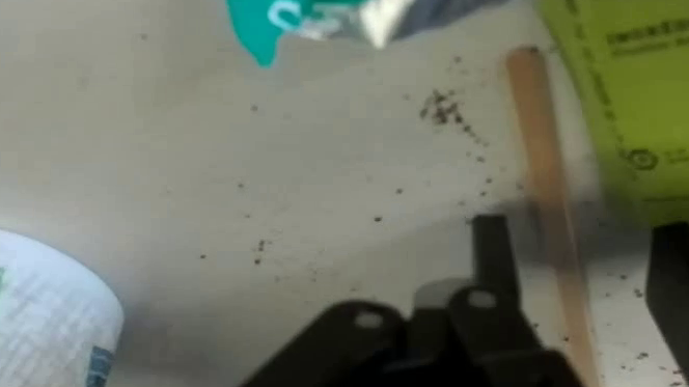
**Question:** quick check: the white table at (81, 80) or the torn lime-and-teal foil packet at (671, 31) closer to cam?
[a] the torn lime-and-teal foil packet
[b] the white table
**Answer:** [a] the torn lime-and-teal foil packet

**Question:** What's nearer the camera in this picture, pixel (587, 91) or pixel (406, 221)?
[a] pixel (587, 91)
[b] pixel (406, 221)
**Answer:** [a] pixel (587, 91)

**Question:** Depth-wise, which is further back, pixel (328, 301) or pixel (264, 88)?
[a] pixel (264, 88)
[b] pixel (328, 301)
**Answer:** [b] pixel (328, 301)

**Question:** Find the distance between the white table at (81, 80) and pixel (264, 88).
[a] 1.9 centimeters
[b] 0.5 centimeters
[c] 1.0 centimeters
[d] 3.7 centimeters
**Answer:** [d] 3.7 centimeters

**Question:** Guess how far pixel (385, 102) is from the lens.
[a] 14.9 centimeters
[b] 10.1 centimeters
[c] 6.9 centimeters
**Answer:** [a] 14.9 centimeters

